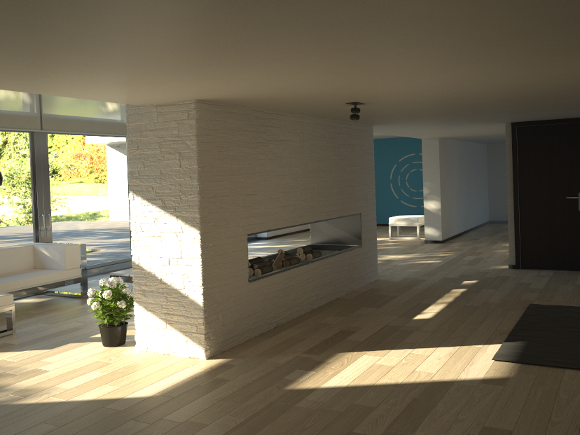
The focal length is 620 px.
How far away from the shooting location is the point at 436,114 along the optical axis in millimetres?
6639

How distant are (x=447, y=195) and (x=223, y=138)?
790 cm

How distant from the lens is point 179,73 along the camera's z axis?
11.2 ft

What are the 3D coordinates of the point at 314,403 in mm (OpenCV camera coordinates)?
(147, 1105, 3762)

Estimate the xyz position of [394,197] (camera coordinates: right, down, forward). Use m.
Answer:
(2.60, -0.49, 15.52)

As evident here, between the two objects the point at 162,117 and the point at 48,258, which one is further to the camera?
the point at 48,258

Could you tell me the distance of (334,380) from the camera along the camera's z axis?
4.17 metres

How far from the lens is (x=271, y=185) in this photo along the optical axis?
558cm

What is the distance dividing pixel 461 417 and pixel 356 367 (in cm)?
105

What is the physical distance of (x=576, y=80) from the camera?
441 cm

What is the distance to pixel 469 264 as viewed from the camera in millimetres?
8955

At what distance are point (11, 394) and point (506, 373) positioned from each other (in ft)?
10.7

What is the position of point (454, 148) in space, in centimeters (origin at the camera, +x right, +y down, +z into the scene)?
(329, -139, 1249)

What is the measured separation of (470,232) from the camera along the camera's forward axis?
1332 cm

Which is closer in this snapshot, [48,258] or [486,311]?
[486,311]

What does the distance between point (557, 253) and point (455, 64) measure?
546 centimetres

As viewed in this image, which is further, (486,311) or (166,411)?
(486,311)

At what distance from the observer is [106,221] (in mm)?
9344

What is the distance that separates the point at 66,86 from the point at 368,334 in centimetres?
313

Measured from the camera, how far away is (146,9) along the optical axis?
6.89 ft

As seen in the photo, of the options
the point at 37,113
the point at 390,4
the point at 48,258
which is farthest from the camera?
the point at 37,113

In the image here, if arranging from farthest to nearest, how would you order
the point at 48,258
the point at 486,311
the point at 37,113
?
the point at 37,113 → the point at 48,258 → the point at 486,311

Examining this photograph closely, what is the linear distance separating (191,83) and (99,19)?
160 cm
